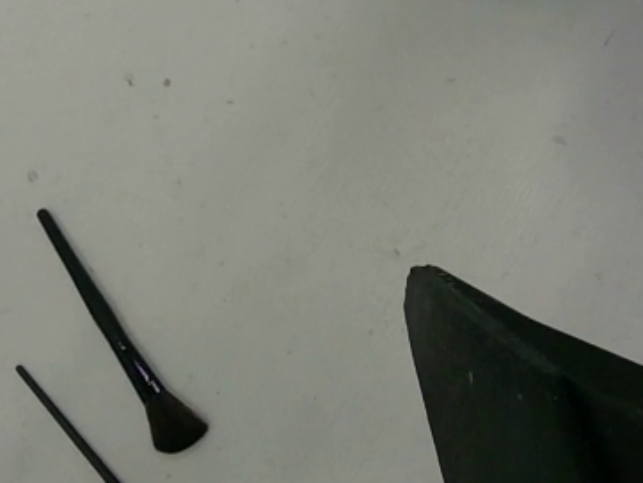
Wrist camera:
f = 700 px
<question>If a vertical line through the gripper splits the frame and I delete the piece lacking the flat-headed brush at [116, 336], is it the right or left piece that gets deleted?</question>
<answer>Right</answer>
<question>If the items were numbered upward starting from the bottom of the picture, which of the thinner brush at [107, 478] or the flat-headed brush at [116, 336] gets the larger number?</question>
<answer>The flat-headed brush</answer>
<question>If a vertical line through the gripper splits the frame and I delete the piece holding the flat-headed brush at [116, 336], is it the right or left piece that gets deleted?</question>
<answer>Left</answer>
<question>Scanning the photo from top to bottom, which of the thinner brush at [107, 478] or the flat-headed brush at [116, 336] would you reach first?</question>
<answer>The flat-headed brush</answer>
